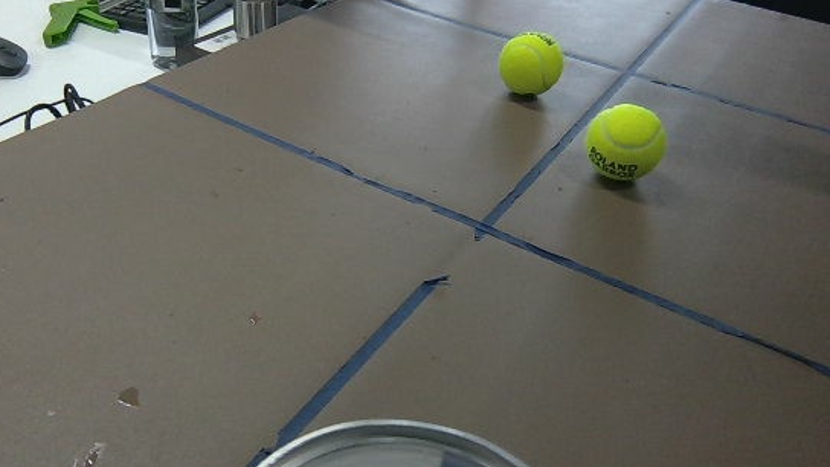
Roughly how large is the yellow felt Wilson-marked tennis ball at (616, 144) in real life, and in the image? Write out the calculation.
Real size ≈ 6.6 cm
Endpoints: (588, 154), (663, 129)
Size in the image = √((663 - 588)² + (154 - 129)²) = 79 px
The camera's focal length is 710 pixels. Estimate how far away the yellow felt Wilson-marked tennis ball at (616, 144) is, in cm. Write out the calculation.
Distance from the camera = focal length × real size / size in the image = 710 × 6.6 / 79 = 59.3 cm
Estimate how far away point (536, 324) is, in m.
0.49
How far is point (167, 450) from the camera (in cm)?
38.8
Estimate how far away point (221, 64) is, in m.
0.79
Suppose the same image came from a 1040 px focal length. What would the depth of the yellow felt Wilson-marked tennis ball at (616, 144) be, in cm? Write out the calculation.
Distance from the camera = focal length × real size / size in the image = 1040 × 6.6 / 79 = 86.9 cm
